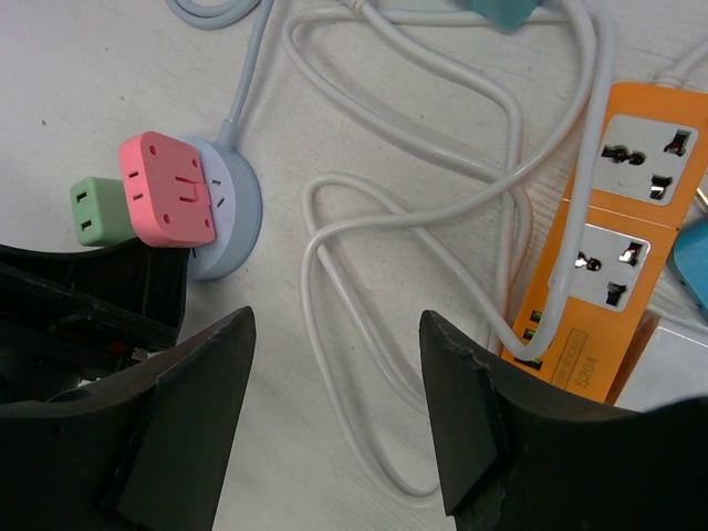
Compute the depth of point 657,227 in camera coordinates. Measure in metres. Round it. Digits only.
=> 0.19
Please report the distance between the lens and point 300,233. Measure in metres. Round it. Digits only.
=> 0.29
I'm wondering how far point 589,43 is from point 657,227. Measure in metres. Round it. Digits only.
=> 0.09
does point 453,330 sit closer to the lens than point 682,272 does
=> yep
